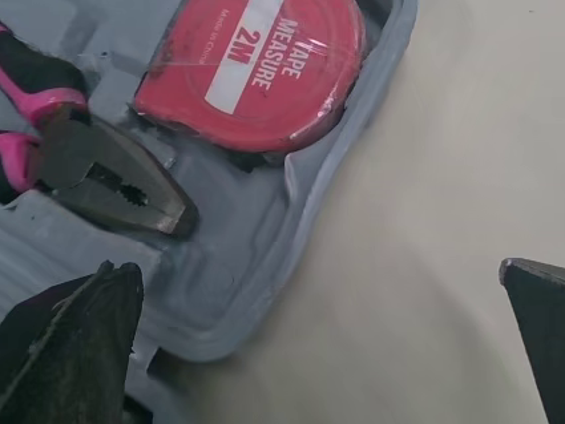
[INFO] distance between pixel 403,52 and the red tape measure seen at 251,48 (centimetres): 4.5
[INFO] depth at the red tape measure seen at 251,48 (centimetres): 15.8
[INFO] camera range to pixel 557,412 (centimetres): 8.1
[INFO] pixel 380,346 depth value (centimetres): 15.1
